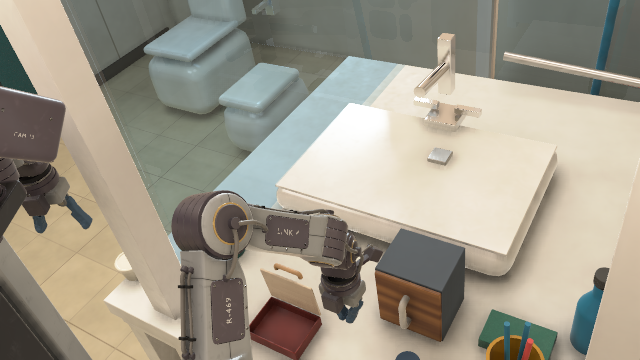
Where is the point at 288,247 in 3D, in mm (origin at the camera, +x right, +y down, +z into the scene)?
(-45, 95, 817)

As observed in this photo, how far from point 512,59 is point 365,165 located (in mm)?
624

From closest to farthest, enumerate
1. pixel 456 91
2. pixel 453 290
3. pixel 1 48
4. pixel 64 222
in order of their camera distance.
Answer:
pixel 453 290 < pixel 456 91 < pixel 64 222 < pixel 1 48

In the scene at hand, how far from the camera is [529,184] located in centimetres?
135.4

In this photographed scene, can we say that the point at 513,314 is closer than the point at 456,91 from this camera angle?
Yes

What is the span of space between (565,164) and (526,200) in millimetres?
272

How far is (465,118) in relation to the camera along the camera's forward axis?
5.660 ft

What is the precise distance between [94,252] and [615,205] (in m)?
2.285

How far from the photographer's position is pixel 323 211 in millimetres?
894

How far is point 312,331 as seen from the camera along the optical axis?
1207 mm

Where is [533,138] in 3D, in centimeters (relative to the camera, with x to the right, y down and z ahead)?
(59.5, -11.6, 160.9)

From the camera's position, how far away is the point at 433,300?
3.552 ft

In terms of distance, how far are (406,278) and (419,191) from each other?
0.341 metres

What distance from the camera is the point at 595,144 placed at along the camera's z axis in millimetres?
1552

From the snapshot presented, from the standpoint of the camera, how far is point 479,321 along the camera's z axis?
1.190m

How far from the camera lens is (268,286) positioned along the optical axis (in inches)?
49.42

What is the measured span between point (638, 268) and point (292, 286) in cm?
65.2

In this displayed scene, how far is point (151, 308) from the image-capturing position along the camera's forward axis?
134.5 cm

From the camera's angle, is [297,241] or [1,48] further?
[1,48]

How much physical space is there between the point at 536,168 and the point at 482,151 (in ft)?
0.461

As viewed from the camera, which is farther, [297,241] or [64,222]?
[64,222]

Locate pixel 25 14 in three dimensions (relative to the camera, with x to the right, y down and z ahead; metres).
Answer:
(-0.429, -0.241, 0.841)

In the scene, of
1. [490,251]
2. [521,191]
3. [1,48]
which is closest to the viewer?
[490,251]
